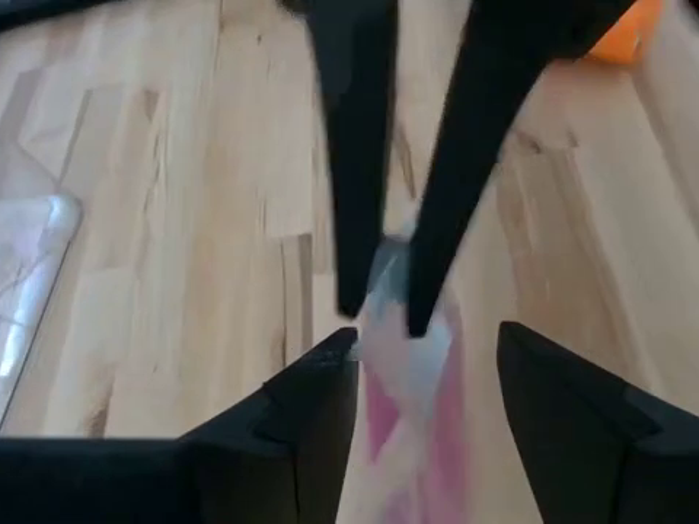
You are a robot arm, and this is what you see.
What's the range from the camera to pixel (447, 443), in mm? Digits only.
234
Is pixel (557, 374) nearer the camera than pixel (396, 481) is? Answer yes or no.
yes
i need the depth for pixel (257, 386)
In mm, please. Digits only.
277
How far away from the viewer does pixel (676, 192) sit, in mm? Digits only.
257
